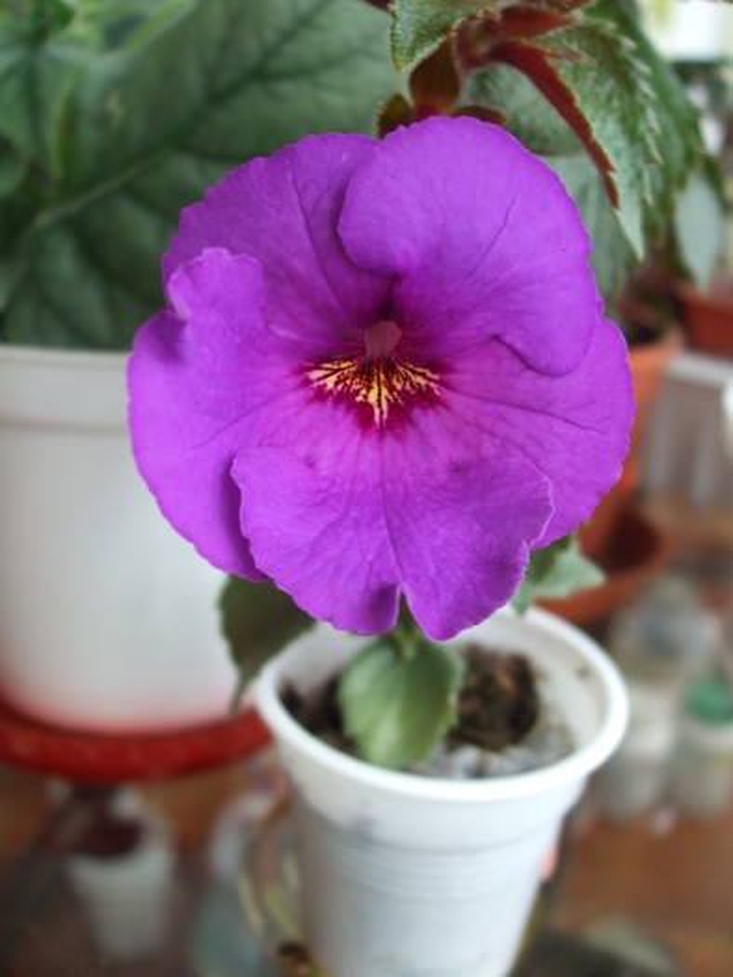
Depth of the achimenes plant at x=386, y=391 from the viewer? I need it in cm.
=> From where the picture was taken, the achimenes plant at x=386, y=391 is about 24 cm away.
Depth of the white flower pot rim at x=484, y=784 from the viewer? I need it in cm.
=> From where the picture was taken, the white flower pot rim at x=484, y=784 is about 26 cm away.
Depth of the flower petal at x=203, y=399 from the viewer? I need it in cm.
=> From where the picture was taken, the flower petal at x=203, y=399 is about 22 cm away.
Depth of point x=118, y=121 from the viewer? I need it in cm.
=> From where the picture was taken, point x=118, y=121 is about 28 cm away.
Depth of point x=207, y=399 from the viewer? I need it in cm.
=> From where the picture was taken, point x=207, y=399 is about 22 cm away.
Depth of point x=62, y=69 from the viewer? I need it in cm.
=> From where the picture was taken, point x=62, y=69 is about 29 cm away.
